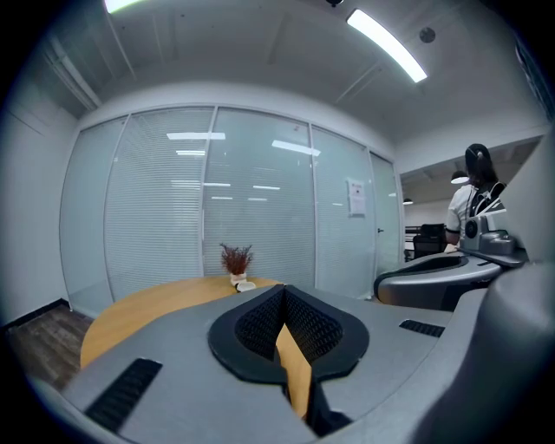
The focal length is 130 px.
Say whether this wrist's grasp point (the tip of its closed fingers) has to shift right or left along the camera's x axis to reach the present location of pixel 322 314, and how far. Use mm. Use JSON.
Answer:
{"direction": "right", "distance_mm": 17}

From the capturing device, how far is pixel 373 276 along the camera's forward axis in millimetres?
1647

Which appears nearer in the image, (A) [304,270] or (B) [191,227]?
(B) [191,227]

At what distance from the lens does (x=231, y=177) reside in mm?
1043

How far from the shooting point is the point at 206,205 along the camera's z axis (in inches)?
38.17

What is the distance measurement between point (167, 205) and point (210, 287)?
73.6 cm

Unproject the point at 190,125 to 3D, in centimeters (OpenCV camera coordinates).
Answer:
(-82.9, -89.4, 91.9)

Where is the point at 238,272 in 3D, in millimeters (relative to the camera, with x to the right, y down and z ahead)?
(-241, 304, 716)

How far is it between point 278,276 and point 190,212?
0.931 meters

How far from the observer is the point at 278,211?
1.169 m

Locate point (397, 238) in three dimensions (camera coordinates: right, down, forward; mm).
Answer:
(2198, 320, 1934)

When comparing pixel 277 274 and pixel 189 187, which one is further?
pixel 277 274

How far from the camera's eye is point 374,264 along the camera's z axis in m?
1.652

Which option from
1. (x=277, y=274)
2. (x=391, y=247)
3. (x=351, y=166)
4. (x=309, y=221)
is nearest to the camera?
(x=277, y=274)

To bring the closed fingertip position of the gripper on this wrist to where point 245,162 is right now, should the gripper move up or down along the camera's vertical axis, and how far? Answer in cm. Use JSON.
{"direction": "up", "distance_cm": 57.1}

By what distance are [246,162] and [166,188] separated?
2.345ft

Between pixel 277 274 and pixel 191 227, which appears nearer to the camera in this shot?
pixel 191 227

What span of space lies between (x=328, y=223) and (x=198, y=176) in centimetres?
132.3

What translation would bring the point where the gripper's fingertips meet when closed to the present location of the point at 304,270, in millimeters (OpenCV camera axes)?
(244, 443, 1123)

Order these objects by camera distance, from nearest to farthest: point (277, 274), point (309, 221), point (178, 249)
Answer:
1. point (178, 249)
2. point (277, 274)
3. point (309, 221)

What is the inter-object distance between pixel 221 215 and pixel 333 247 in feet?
3.857

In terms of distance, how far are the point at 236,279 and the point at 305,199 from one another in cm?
93.9

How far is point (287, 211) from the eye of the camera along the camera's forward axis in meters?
1.196

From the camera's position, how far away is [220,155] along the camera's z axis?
1015 mm

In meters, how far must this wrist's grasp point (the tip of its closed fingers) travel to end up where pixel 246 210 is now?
1.015

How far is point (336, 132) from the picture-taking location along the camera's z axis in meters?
1.450

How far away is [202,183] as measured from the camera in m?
0.960
